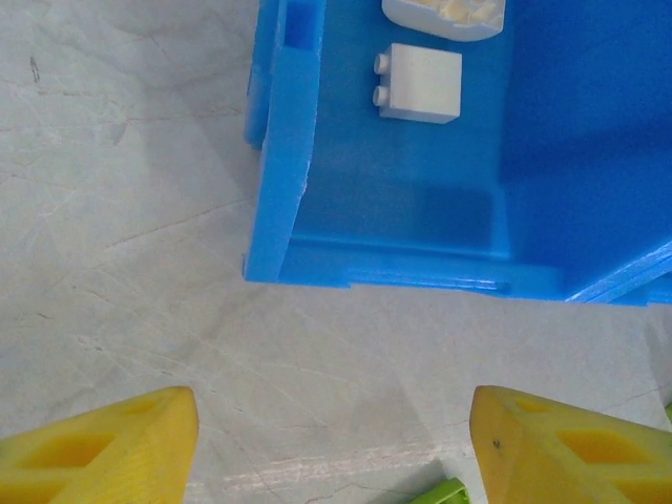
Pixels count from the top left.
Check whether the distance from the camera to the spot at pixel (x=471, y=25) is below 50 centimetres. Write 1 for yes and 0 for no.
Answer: 1
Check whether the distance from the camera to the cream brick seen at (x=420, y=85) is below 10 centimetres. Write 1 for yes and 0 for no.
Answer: 0
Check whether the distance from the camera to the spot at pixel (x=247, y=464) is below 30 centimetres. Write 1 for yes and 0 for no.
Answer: 1
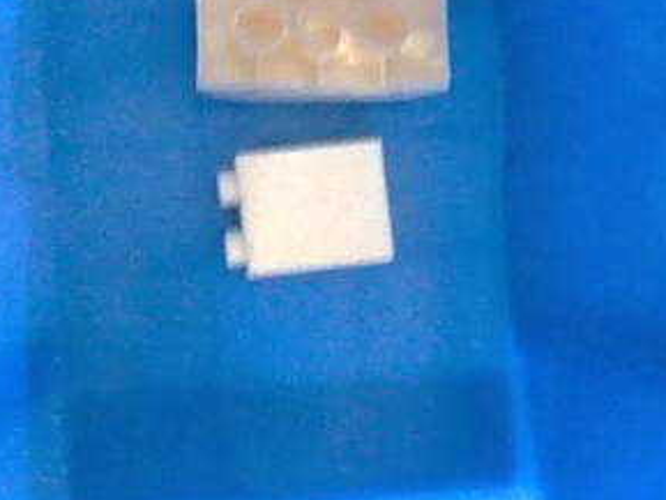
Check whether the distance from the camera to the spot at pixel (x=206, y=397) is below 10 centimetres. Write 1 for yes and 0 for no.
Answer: 0
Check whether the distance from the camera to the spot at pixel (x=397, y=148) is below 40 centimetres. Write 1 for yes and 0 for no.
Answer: 1
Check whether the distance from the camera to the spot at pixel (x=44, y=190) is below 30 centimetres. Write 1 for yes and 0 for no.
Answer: 1
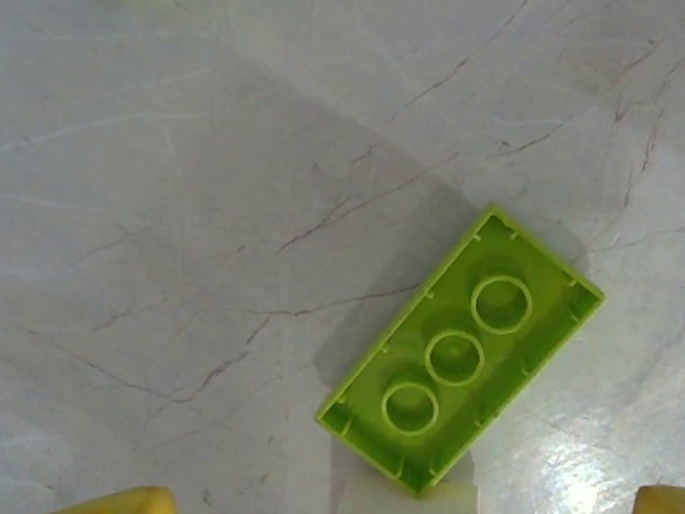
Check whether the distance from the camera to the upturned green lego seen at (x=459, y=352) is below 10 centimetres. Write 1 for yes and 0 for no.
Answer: 0
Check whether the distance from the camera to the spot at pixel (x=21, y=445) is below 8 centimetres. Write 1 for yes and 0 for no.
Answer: 0
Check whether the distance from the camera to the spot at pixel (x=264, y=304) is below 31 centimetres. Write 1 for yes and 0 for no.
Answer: 1
